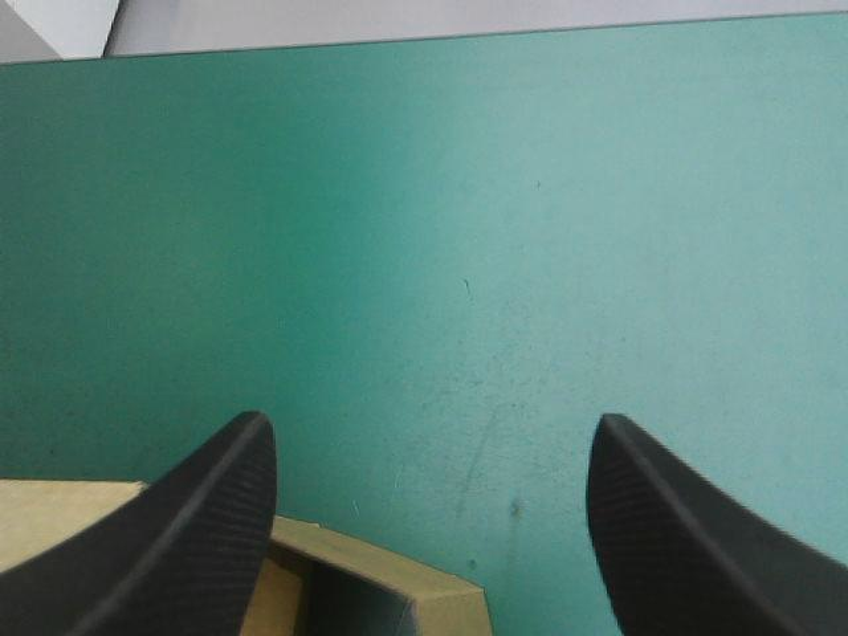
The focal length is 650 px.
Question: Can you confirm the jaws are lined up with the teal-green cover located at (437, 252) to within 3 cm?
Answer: No

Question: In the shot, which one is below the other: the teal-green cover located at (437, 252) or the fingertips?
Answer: The fingertips

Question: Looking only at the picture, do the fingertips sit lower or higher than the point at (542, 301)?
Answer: Lower

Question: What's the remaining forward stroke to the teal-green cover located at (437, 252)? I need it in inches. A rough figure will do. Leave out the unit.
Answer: 13

